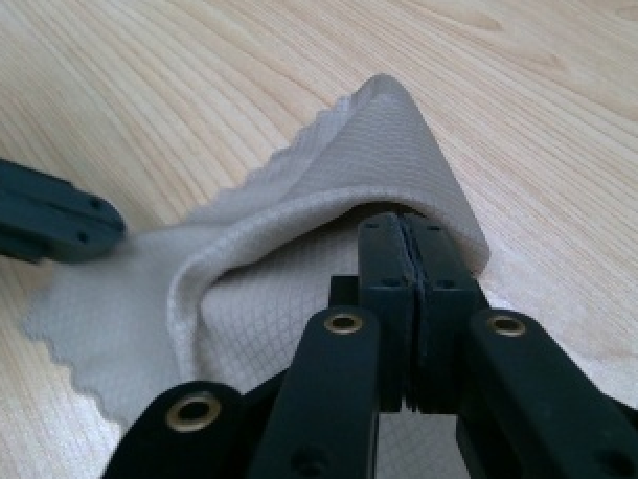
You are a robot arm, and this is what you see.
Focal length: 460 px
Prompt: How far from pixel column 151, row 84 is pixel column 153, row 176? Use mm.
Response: ~54 millimeters

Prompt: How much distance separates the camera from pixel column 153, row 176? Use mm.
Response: ~193 millimeters

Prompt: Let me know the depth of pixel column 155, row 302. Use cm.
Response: ~16.4 centimeters

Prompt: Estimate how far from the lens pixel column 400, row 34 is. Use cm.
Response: ~22.3 centimeters

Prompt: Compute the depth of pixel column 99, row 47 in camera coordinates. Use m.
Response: ~0.235 meters

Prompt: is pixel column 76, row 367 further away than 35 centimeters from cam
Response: No

